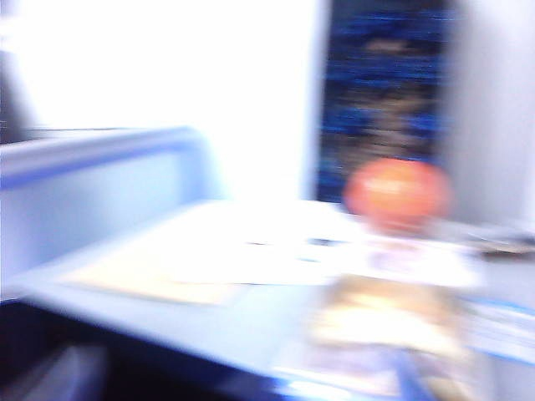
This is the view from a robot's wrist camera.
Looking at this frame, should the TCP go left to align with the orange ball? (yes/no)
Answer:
No.
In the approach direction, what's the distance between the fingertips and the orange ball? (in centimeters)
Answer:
24.1
